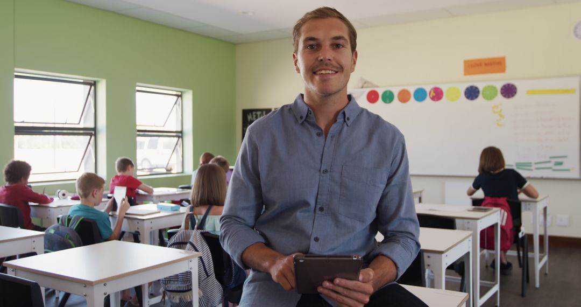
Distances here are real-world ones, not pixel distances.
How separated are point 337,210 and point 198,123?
21.9 ft

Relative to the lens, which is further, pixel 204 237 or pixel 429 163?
pixel 429 163

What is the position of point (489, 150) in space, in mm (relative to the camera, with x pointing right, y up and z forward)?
(1877, 28, 4719)

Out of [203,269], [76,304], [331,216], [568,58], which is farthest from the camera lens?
[568,58]

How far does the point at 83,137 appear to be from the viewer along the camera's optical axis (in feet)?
21.2

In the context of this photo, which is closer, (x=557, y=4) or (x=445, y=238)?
(x=445, y=238)

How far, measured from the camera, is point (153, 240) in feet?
14.8

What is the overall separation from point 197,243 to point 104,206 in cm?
253

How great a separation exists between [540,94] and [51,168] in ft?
20.0

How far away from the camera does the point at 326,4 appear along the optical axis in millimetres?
6352

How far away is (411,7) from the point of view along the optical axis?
6324 millimetres

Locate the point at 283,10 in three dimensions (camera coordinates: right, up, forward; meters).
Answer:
(-0.09, 1.86, 6.52)

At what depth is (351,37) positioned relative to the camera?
1.61m

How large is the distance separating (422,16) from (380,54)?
2.75 ft

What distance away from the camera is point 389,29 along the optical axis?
729 centimetres

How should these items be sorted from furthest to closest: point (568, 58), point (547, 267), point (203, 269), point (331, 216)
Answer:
point (568, 58), point (547, 267), point (203, 269), point (331, 216)

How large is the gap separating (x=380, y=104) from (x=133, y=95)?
3485mm

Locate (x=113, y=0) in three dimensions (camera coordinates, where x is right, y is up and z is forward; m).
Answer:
(-2.10, 1.82, 5.96)

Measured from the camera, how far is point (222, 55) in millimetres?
8422

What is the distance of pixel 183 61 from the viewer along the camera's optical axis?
7.62 meters

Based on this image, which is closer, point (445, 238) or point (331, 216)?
point (331, 216)

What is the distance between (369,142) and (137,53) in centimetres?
595

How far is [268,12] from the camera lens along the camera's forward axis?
6617mm
